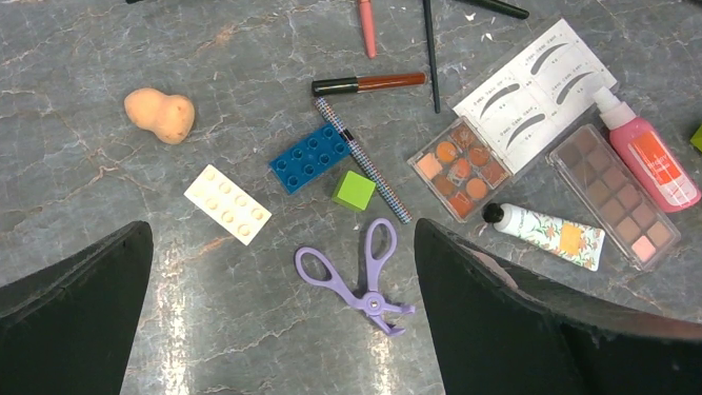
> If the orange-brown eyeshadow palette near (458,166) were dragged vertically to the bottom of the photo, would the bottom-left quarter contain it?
No.
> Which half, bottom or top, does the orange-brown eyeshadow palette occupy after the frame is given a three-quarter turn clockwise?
Top.
